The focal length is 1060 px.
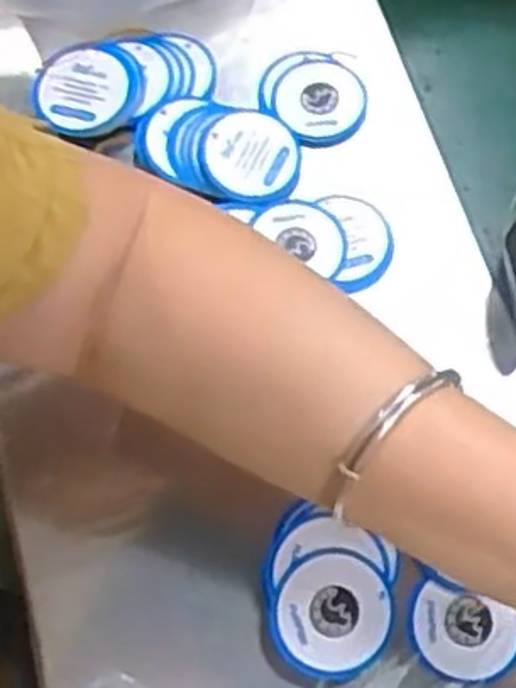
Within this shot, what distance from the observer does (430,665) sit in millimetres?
435

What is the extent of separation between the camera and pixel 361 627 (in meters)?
0.428

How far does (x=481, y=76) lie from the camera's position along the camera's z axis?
0.571 meters

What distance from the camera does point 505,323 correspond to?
0.497 m

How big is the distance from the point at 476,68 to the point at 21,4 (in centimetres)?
24.4

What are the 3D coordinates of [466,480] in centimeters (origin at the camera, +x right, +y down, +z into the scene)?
(7.0, 4.6, 35.6)

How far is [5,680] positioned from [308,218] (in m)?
0.253

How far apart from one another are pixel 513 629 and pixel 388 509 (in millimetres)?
108

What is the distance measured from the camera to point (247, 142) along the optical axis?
1.691ft

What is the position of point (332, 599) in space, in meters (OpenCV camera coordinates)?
(0.031, 0.102, 0.433)

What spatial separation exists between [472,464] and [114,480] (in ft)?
0.788

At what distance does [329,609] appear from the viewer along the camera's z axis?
17.00 inches

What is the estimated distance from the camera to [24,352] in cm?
39.9

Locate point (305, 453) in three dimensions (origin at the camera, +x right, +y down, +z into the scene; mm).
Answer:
(17, 38, 376)

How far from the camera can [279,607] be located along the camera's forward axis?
0.436 metres

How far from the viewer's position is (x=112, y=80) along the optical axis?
523mm
